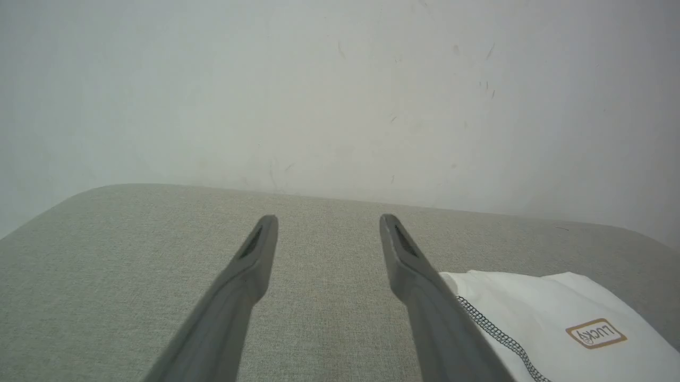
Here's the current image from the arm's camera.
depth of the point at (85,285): 22.6 centimeters.
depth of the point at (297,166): 56.1 centimeters.
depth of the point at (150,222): 32.2 centimeters.
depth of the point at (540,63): 46.7 centimeters.
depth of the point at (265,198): 41.7 centimeters.
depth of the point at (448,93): 49.3 centimeters.
